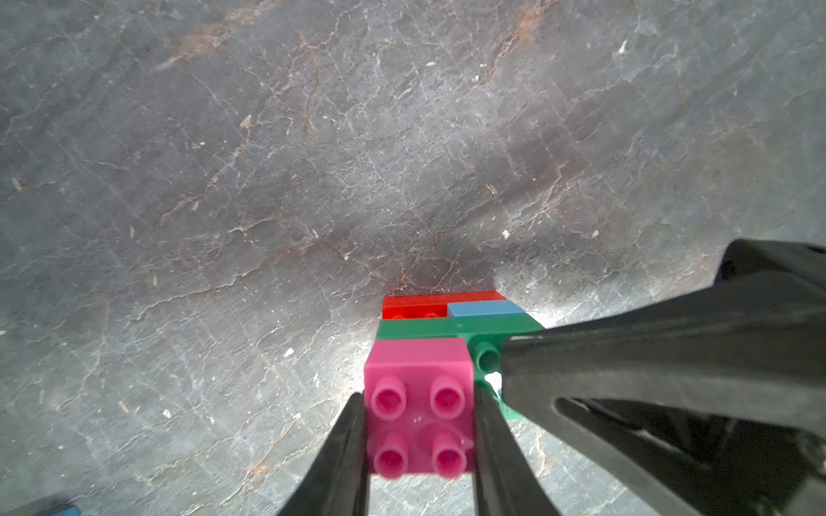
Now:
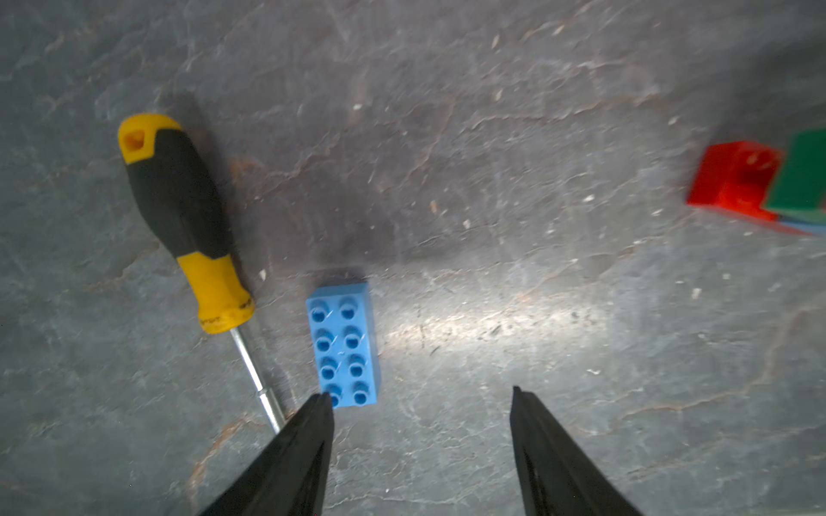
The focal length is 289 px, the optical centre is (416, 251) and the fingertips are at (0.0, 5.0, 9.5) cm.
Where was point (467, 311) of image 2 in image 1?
[201, 501]
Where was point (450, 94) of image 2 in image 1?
[102, 293]
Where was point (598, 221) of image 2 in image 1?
[308, 371]
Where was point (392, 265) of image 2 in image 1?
[98, 479]
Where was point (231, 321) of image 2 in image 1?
out of view
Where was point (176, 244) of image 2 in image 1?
out of view
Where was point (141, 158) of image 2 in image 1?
out of view
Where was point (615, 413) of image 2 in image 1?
out of view
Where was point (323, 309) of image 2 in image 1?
out of view
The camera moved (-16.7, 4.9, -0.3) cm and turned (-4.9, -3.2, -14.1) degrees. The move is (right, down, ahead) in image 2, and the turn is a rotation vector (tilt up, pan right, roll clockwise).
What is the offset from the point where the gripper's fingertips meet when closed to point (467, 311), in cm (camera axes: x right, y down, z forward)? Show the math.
Match in image 1: (201, 501)
Lens distortion: small
With the camera's turn undone = (201, 501) rotated by (4.9, 3.2, 14.1) degrees = (191, 401)
Shift in x = 191 - 467 = -276 px
Pixels from centre = 191 - 416 = -225 px
Depth = (focal length · move right - pixels from centre · move ahead) / shift = (289 · (-16.7) - (-225) · (-0.3)) / (-276) = (-4826.3 - 67.5) / (-276) = -4893.8 / (-276) = 17.7 cm
Right of the camera ≈ 3.1 cm
Down from the camera ≈ 3.5 cm
Offset = (right, down, depth) - fingertips = (3.1, 3.5, 17.7) - (0.0, 5.0, 9.5) = (3.1, -1.5, 8.2) cm
Would closing now pinch that exact spot? no
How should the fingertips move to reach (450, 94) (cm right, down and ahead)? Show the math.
Match in image 1: (102, 293)
Lens distortion: small
With the camera's turn undone = (102, 293) rotated by (4.9, 3.2, 14.1) degrees = (137, 195)
Shift in x = 137 - 450 = -313 px
Pixels from centre = 137 - 416 = -279 px
Depth = (focal length · move right - pixels from centre · move ahead) / shift = (289 · (-16.7) - (-279) · (-0.3)) / (-313) = (-4826.3 - 83.7) / (-313) = -4910 / (-313) = 15.7 cm
Right of the camera ≈ 1.9 cm
Down from the camera ≈ -8.0 cm
Offset = (right, down, depth) - fingertips = (1.9, -8.0, 15.7) - (0.0, 5.0, 9.5) = (1.9, -13.0, 6.2) cm
Would closing now pinch that exact spot? no
